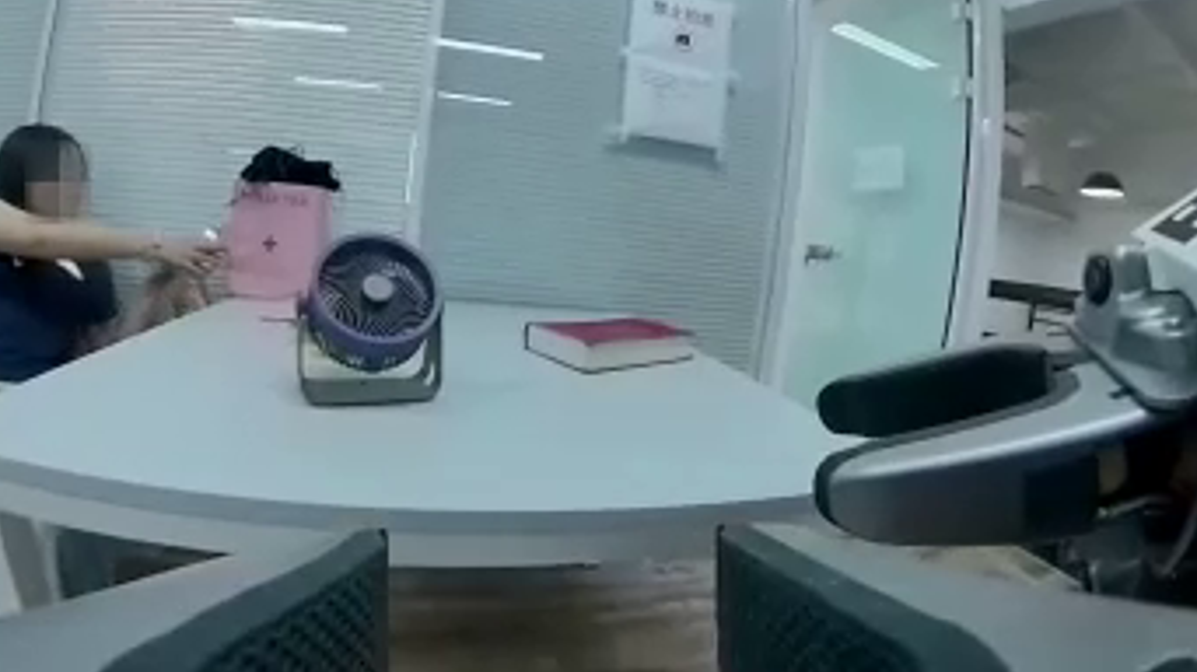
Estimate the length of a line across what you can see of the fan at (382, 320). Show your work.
True span ≈ 15.9 cm
Opposite edges: (299, 320), (439, 320)
Span in pixels = 439 − 299 = 140 px
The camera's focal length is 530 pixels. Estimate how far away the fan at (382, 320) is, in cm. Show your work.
Depth = focal length × true span ÷ span in pixels = 530 × 15.9 ÷ 140 = 60.2 cm
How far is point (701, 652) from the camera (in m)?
1.181
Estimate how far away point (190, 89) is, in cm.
118.3
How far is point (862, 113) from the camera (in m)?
2.222
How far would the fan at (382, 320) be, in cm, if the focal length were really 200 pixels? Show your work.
Depth = focal length × true span ÷ span in pixels = 200 × 15.9 ÷ 140 = 22.7 cm
